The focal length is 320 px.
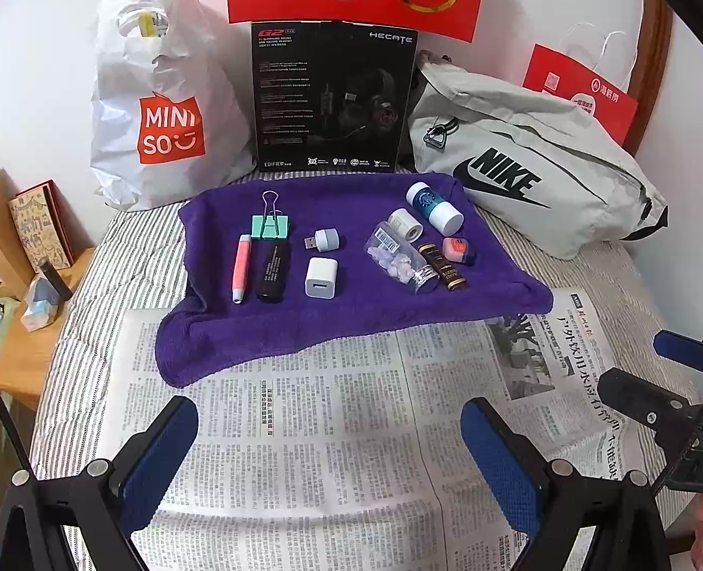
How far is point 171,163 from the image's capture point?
1.086 feet

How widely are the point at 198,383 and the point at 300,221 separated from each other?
22.2 centimetres

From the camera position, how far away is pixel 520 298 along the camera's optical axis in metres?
0.306

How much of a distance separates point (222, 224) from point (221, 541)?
1.067 feet

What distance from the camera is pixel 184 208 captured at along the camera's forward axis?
0.344 meters

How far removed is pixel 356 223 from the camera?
38.3cm

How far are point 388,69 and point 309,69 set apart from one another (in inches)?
4.07

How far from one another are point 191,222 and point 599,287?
565mm

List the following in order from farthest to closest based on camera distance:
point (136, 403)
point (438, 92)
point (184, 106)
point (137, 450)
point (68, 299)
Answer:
point (68, 299) > point (438, 92) > point (184, 106) > point (136, 403) > point (137, 450)

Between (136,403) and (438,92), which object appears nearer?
(136,403)

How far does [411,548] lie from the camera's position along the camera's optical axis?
0.160 metres

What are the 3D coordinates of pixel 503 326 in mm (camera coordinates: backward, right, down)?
(-309, 161, 40)

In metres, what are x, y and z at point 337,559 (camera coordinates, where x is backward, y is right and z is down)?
(-0.152, -0.005, 0.178)

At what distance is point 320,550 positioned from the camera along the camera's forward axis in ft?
0.507

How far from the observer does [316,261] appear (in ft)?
0.989

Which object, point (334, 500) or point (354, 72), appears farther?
point (354, 72)

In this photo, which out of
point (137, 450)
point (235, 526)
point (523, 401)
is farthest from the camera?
point (523, 401)

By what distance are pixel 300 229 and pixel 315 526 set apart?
0.302 meters

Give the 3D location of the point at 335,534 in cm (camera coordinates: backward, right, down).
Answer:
(-16.3, -0.7, 16.3)

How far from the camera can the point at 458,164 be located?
0.417 meters

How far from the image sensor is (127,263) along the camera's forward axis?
1.053ft

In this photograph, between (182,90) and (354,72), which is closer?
(182,90)

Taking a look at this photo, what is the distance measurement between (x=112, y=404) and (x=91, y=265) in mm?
213
